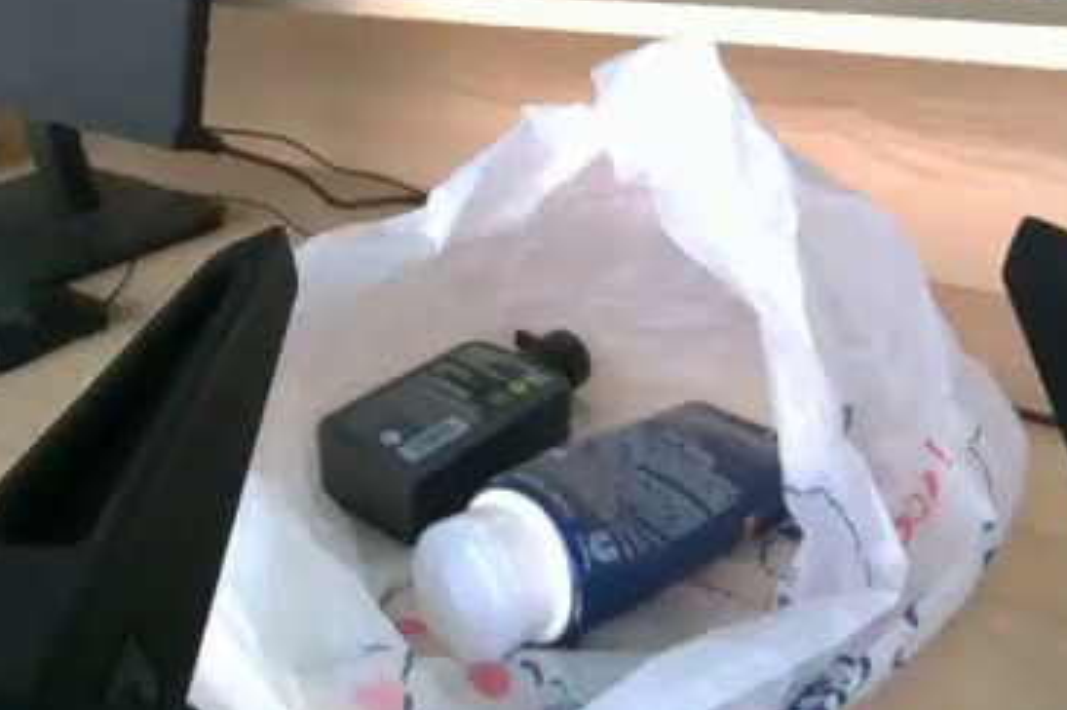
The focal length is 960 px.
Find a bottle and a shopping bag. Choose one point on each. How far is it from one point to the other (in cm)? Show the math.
Bottle: at (600, 524), depth ≈ 33.6 cm
Shopping bag: at (755, 267), depth ≈ 32.8 cm
Difference in the image plane ≈ 10.4 cm
Depth difference = 33.6 - 32.8 = 0.8 cm
Total distance = √(difference in the image plane² + depth difference²) = √(10.4² + 0.8²) = 10.4 cm
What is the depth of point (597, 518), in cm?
33.7
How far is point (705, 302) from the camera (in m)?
0.49
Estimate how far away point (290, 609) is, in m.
0.26
